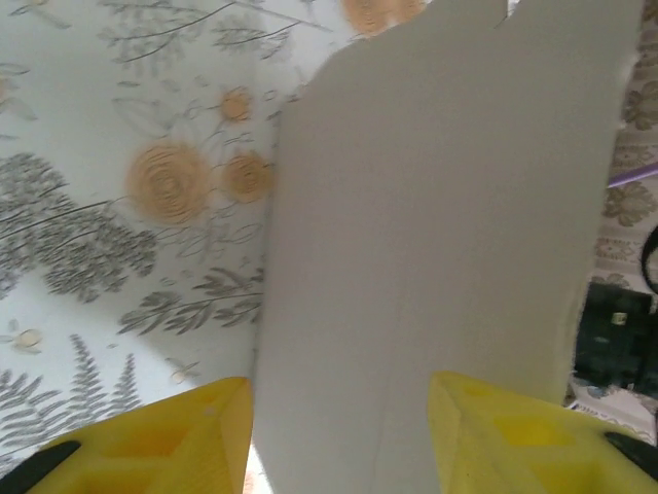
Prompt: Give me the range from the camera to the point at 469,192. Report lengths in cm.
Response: Somewhere near 13 centimetres.

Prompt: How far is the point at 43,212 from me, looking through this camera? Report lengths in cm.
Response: Roughly 17 centimetres.

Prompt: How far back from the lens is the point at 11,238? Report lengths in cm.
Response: The camera is 16 centimetres from the point at 11,238.

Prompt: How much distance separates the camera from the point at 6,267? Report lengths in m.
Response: Maybe 0.16 metres.

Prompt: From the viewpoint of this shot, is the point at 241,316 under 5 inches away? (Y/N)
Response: N

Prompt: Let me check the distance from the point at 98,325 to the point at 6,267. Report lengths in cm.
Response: Looks like 5 centimetres.

